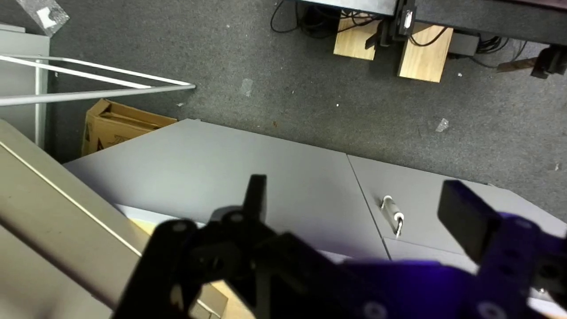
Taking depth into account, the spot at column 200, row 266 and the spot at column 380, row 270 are 6 cm apart.
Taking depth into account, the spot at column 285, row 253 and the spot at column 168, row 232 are 4 cm apart.
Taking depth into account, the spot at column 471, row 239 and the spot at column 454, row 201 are 2 cm apart.
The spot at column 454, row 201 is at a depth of 15 cm.
